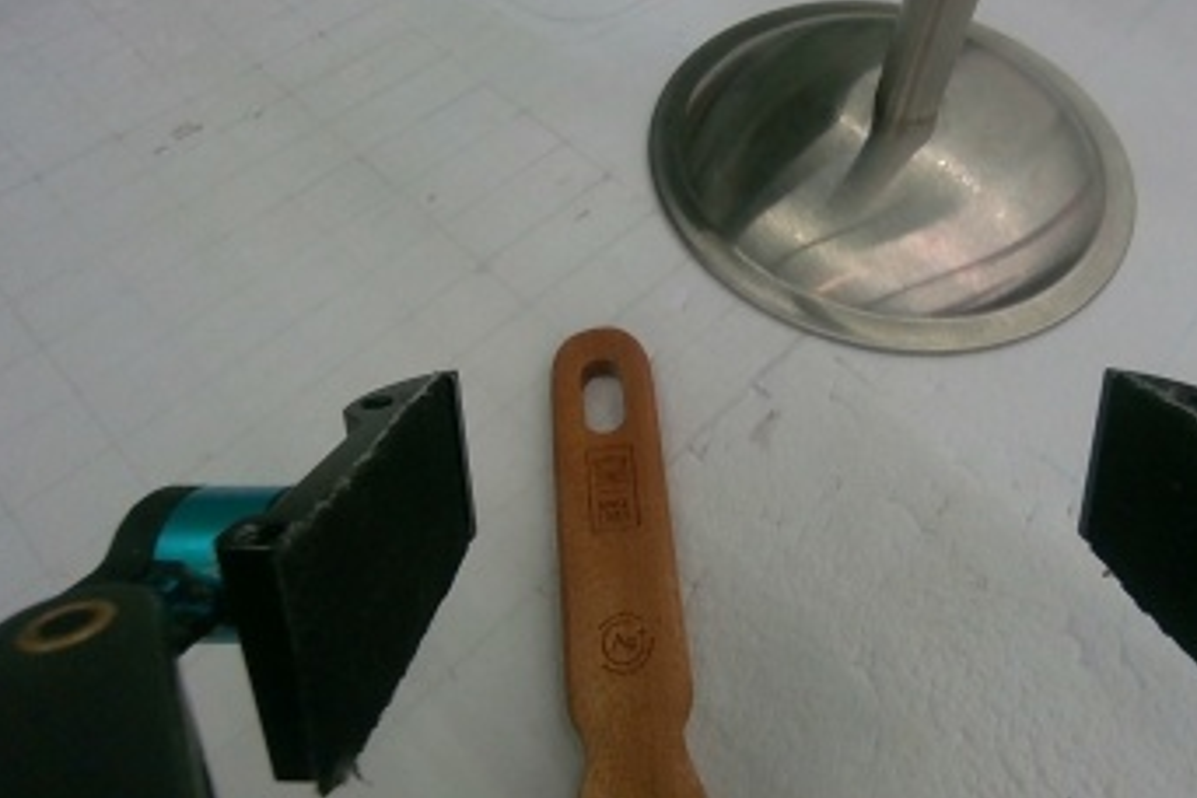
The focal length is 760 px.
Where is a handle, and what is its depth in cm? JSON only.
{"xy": [628, 666], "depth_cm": 14.8}
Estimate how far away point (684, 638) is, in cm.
15.3
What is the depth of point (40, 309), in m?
0.197
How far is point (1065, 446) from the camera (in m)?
0.187
